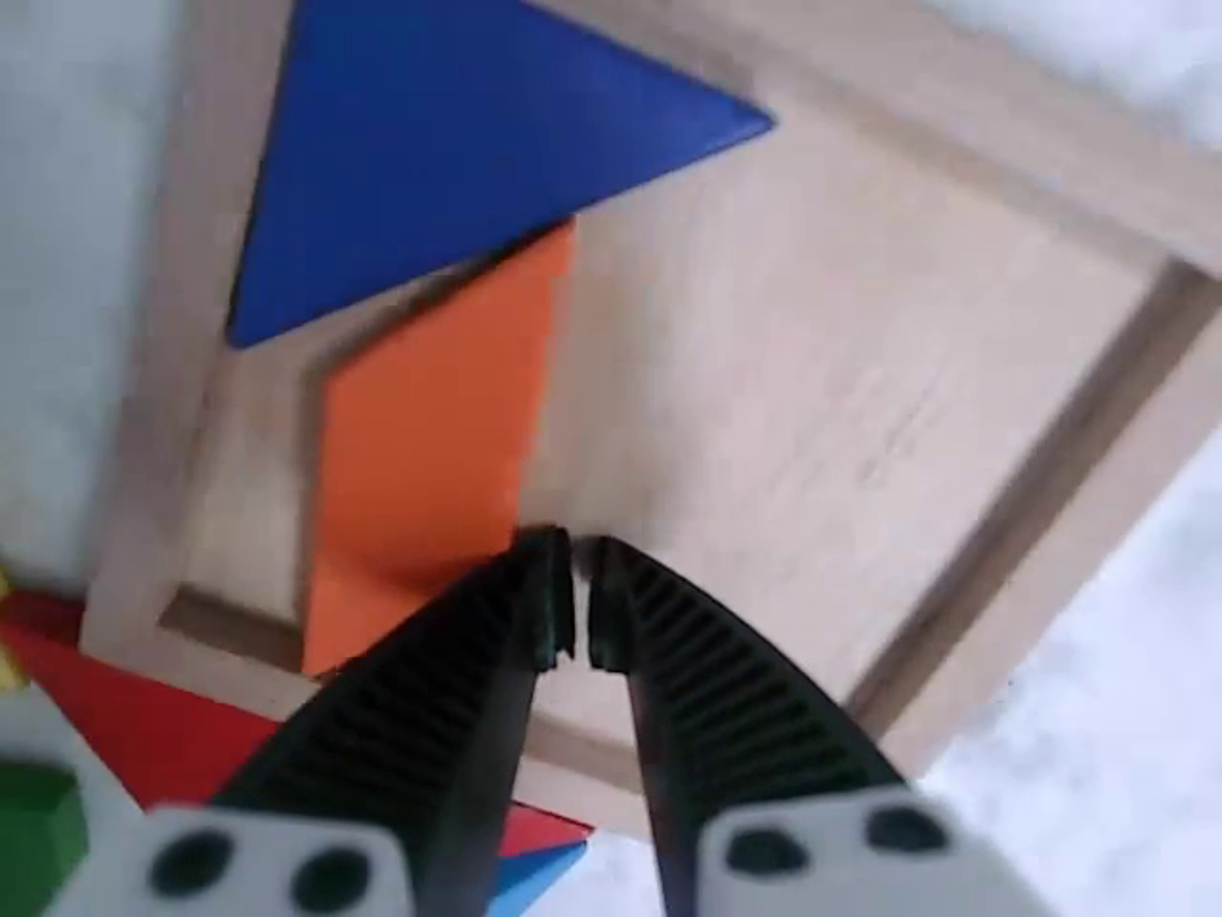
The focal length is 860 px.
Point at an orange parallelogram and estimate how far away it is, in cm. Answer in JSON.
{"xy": [430, 449], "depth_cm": 11.7}
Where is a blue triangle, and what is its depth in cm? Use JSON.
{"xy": [461, 155], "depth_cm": 10.0}
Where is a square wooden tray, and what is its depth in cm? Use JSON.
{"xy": [1070, 518], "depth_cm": 11.7}
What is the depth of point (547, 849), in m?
0.153
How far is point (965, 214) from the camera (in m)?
0.104
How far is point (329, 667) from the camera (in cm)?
13.3
